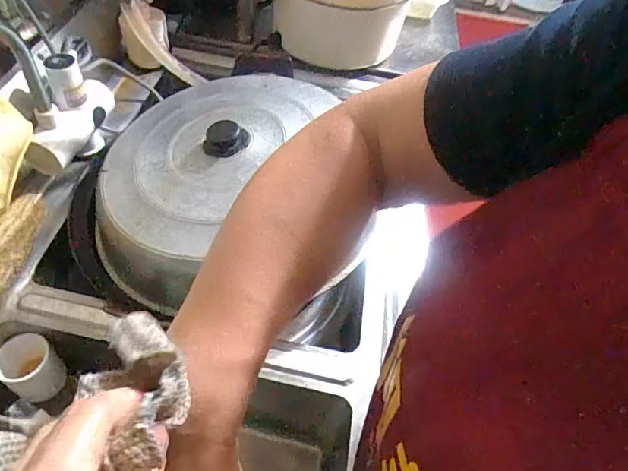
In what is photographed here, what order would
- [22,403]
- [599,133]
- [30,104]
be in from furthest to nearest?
[30,104], [22,403], [599,133]

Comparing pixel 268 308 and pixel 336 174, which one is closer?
pixel 268 308

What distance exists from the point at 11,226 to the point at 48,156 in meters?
0.11

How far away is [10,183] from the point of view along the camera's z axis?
0.40 m

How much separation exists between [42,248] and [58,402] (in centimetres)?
19.0

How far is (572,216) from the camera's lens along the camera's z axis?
0.27 m

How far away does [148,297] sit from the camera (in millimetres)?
521

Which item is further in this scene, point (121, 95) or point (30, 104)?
point (121, 95)

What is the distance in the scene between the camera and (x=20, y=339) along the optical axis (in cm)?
52.6

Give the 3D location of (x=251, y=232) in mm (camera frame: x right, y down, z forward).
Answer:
(-36, -2, 266)

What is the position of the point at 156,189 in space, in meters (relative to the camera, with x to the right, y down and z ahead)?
(-0.182, -0.053, 0.534)

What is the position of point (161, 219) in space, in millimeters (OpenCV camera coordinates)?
(-168, -17, 509)

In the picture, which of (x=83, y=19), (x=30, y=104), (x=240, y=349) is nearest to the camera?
(x=240, y=349)

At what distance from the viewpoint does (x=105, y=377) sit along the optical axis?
198 mm

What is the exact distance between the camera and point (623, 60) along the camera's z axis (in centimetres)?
24.2

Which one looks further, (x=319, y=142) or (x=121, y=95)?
(x=121, y=95)

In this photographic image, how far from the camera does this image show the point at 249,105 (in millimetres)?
604

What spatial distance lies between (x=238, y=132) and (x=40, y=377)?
37.0 centimetres

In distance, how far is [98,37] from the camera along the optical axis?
794mm

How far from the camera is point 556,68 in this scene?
250mm

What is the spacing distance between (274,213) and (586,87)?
0.17 m

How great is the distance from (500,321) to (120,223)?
1.329 feet

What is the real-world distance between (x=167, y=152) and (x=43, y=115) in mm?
175
